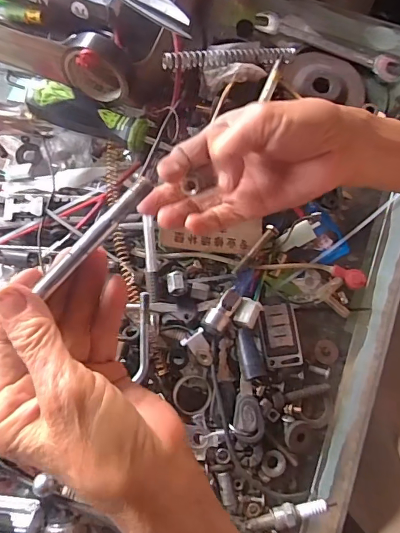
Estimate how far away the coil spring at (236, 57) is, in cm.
36.1
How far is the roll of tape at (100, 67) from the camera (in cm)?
34.7
